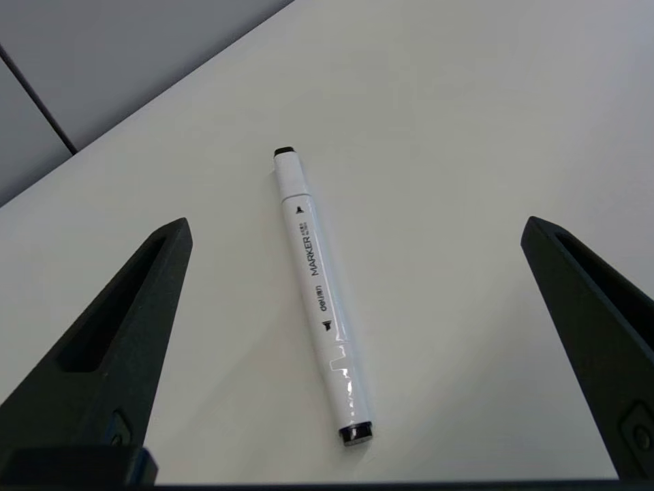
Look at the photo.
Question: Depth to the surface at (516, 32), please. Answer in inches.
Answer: Roughly 12.2 inches

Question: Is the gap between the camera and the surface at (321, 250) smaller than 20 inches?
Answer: Yep

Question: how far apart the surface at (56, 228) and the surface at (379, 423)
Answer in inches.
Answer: Roughly 7.9 inches

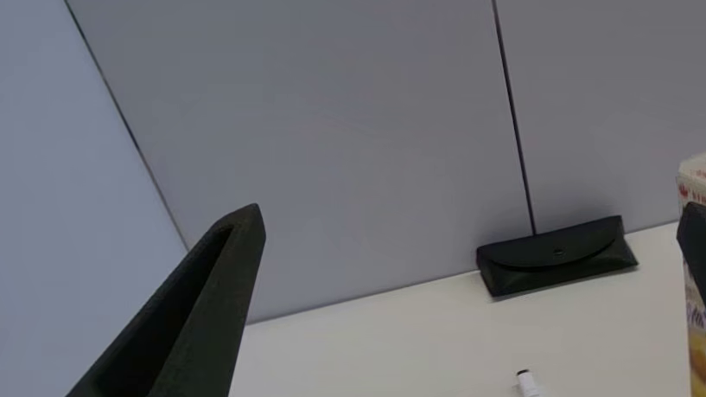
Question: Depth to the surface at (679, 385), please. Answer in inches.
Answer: Roughly 15.9 inches

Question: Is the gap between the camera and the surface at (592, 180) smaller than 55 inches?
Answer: Yep

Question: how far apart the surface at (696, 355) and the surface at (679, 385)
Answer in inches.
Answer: Roughly 4.1 inches

